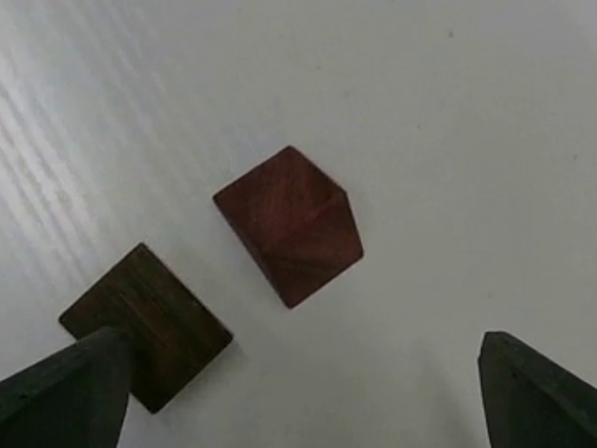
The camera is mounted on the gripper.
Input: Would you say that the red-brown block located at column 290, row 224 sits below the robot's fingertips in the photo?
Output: No
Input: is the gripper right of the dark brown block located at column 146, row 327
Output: Yes
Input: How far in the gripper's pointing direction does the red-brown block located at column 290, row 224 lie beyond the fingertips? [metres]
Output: Roughly 0.048m
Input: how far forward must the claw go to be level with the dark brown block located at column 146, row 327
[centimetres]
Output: Roughly 1.8cm
